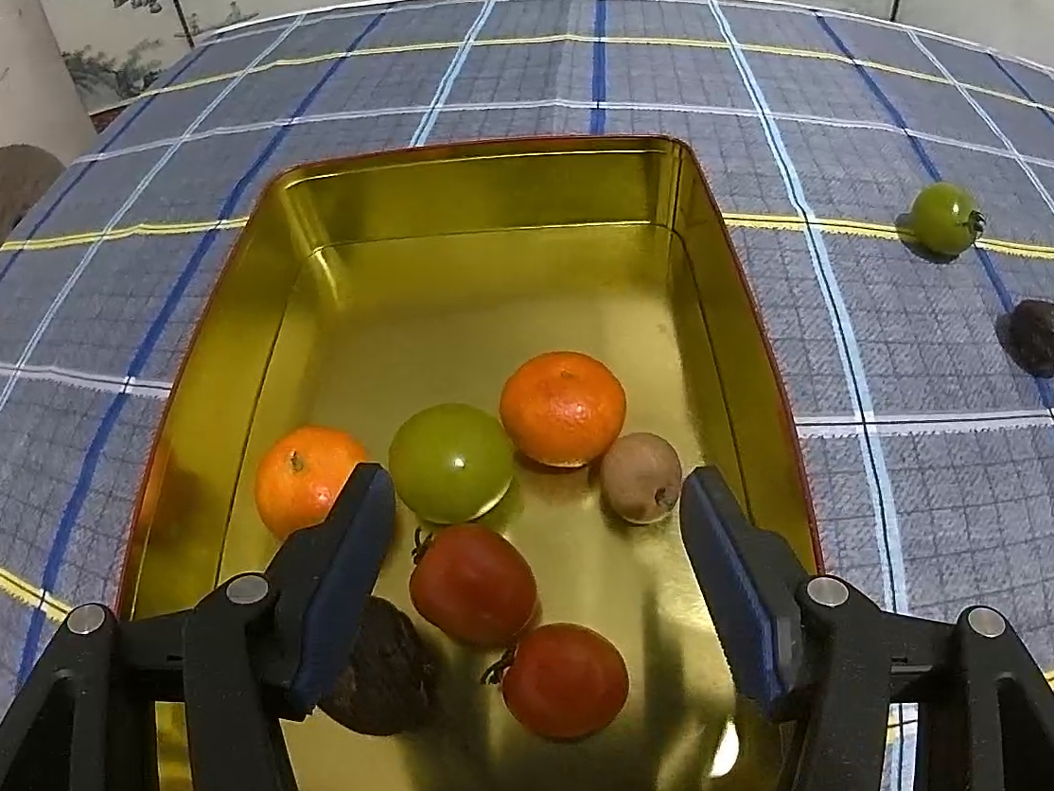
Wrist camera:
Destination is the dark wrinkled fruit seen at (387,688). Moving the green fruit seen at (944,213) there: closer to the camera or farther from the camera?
closer
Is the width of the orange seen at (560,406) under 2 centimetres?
no
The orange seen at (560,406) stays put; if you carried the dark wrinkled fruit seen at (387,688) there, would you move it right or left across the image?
right
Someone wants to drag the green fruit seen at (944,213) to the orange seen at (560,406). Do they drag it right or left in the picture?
left
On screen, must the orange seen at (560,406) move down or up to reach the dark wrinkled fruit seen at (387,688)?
down
